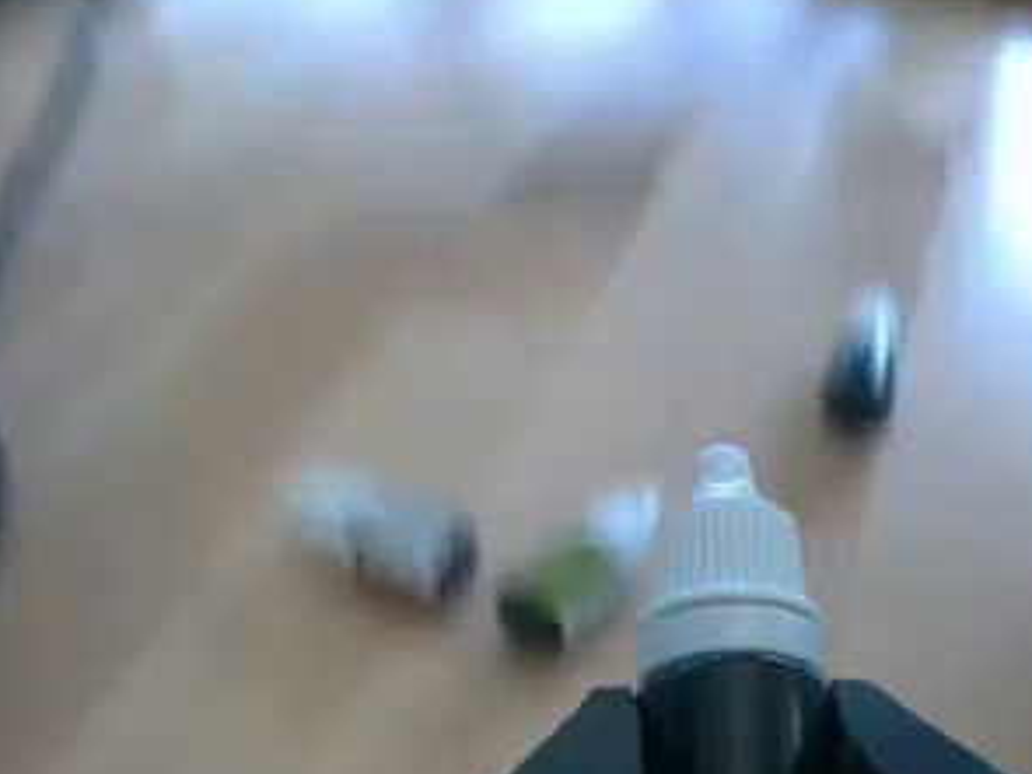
Dragging the white cap at (x=732, y=607) to the left in the image: toward the centre or away from the centre? Answer: Toward the centre
From the camera's viewpoint, on which side of the bottle at (x=397, y=537) is the white cap at (x=732, y=607) located: left or right? Answer: Right
Which wording, farther from or closer to, turns 'the bottle at (x=397, y=537) is ___ the lens than the white cap at (x=732, y=607)' into a correct statement? Answer: Farther from
